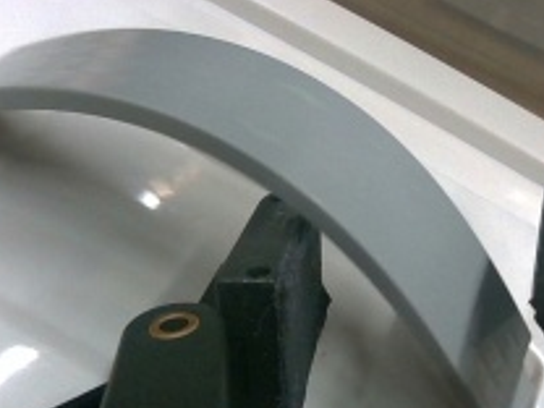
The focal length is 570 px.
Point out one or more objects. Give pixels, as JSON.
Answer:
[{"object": "curved grey handle", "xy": [307, 176]}]

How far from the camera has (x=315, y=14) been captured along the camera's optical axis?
0.169 meters

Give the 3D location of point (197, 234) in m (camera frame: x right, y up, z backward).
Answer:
(-0.013, -0.006, -0.109)

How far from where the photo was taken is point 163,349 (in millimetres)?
65

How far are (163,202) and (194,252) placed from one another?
1.2cm

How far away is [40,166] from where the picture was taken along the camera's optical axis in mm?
119

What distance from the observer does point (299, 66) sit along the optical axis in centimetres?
15.8

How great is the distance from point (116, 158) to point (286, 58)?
0.063 meters

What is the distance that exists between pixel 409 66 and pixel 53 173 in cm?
9.9

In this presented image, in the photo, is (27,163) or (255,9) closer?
(27,163)

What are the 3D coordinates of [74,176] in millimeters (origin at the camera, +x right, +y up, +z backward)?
(-37, 5, -118)

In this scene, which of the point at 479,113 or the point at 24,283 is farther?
the point at 479,113

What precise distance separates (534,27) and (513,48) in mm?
17

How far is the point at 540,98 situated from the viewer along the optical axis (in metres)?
0.166

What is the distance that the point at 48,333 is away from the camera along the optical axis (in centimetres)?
10.7

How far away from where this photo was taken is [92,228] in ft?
0.396

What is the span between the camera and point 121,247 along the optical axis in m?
0.113
